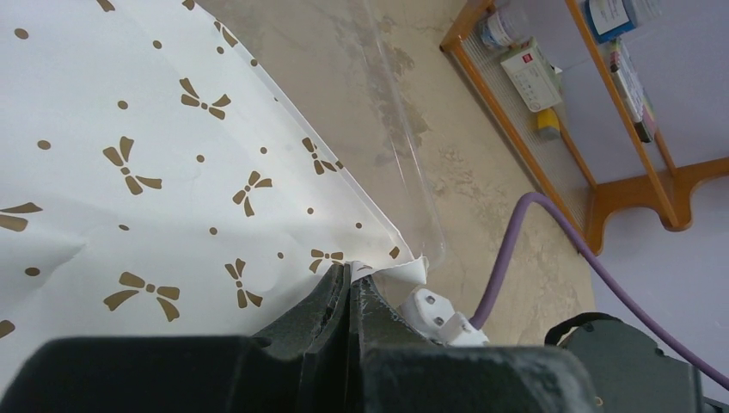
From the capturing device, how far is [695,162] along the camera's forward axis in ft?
2.22

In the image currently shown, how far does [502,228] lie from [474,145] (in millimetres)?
129

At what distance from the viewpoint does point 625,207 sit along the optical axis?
2.340ft

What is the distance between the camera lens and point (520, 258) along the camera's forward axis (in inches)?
22.32

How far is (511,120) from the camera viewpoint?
59.5 centimetres

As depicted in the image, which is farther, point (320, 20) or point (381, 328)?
point (320, 20)

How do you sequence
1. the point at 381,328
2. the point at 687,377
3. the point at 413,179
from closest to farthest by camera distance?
the point at 381,328 → the point at 687,377 → the point at 413,179

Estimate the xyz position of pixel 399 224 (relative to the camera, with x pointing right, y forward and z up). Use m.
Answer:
(0.032, 0.405, -0.016)

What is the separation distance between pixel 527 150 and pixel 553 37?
31.4 centimetres

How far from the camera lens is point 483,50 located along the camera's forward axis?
580 millimetres

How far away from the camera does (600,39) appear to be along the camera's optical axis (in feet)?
1.66

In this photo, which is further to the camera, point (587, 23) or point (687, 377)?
point (587, 23)

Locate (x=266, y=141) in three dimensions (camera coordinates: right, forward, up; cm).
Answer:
(-4.9, 17.7, 3.3)

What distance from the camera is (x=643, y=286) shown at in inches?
27.40

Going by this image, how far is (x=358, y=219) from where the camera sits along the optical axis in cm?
16.5

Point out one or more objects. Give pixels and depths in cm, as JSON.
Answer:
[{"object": "paper bag", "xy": [172, 171], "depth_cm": 17.3}]

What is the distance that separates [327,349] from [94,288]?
133 millimetres

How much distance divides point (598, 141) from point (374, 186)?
2.045ft
